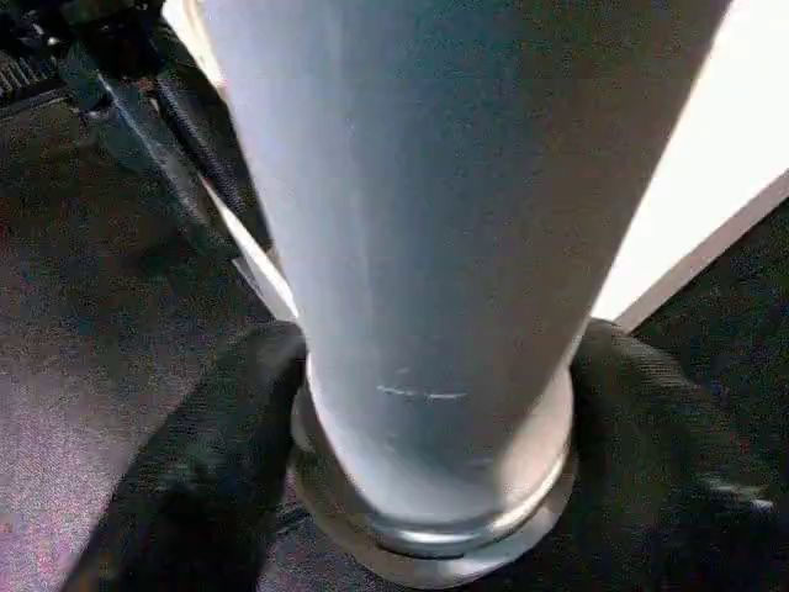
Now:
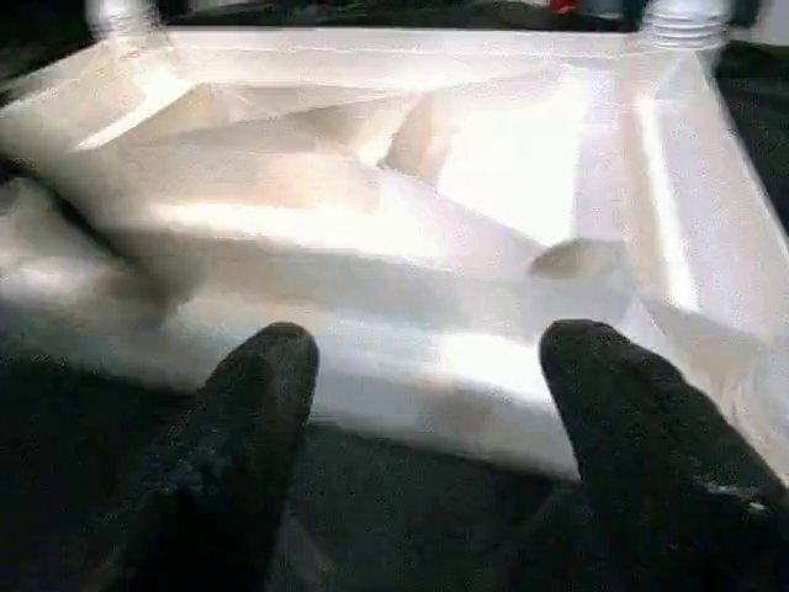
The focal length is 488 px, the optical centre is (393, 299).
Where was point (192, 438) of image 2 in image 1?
on the gripper
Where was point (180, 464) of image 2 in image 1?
on the gripper
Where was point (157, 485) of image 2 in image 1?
on the gripper
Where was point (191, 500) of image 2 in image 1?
on the gripper
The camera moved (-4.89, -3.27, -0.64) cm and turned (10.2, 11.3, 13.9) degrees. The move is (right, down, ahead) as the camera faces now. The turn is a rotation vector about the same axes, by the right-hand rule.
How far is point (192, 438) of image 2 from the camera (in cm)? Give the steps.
Match in image 1: it moves with the camera, so can't triangulate
Estimated depth ≈ 6.8 cm
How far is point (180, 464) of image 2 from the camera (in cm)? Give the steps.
Match in image 1: it moves with the camera, so can't triangulate
Estimated depth ≈ 6.4 cm
